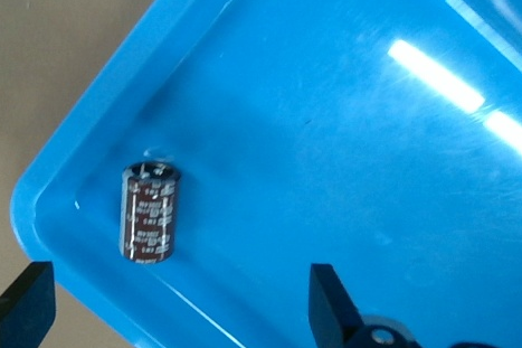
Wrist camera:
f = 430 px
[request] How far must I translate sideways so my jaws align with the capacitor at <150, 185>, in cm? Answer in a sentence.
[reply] Relative to the jaws, the side-to-side position of the capacitor at <150, 185> is 1.8 centimetres left.
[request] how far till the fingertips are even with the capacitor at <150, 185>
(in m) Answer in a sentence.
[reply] Along the gripper's pointing direction, the capacitor at <150, 185> lies ahead of the fingertips by 0.049 metres.
